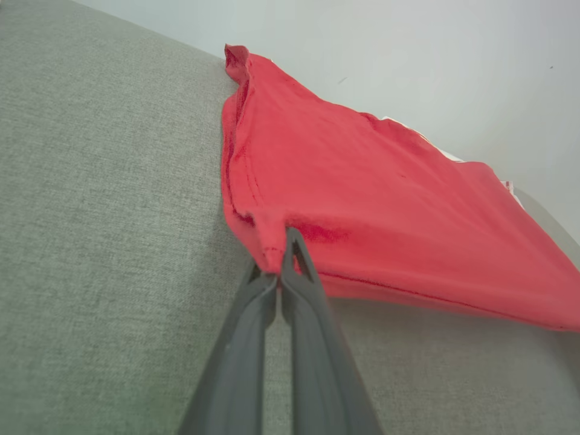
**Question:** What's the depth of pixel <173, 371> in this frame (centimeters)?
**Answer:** In this image, the depth of pixel <173, 371> is roughly 11.3 centimeters.

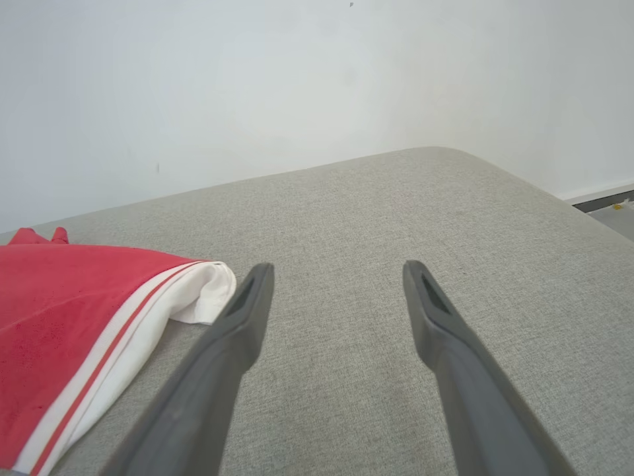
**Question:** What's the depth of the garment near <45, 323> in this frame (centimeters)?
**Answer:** In this image, the depth of the garment near <45, 323> is roughly 20.8 centimeters.

